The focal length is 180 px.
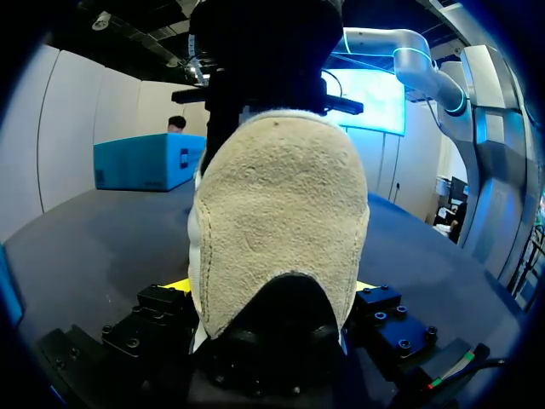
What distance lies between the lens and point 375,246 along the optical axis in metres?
0.222

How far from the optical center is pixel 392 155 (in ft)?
6.348

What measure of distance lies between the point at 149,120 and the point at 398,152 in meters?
3.421

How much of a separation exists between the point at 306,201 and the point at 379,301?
0.058m

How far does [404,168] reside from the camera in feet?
6.352

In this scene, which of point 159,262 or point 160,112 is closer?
point 159,262

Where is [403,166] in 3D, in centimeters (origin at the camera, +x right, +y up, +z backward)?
(181.6, 57.9, -193.6)

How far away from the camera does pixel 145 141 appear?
0.331 metres

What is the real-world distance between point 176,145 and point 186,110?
252.5 cm

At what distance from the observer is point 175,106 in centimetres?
213.2

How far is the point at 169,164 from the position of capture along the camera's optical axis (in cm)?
37.7

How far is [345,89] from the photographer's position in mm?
1380

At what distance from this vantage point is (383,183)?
2.081 meters

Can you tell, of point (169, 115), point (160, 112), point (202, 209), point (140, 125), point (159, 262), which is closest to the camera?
point (202, 209)

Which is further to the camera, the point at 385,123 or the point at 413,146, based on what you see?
the point at 413,146

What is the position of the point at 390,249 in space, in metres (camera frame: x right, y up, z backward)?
(0.174, -0.059, -0.215)

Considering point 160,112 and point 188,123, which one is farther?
point 188,123

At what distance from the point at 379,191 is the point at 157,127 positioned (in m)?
3.222

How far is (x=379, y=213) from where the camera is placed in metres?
0.373

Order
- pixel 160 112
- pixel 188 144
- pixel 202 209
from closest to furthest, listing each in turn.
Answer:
pixel 202 209, pixel 188 144, pixel 160 112

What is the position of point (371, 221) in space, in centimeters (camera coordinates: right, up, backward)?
(19.9, -2.4, -31.7)

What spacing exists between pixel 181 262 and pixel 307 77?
7.46 inches
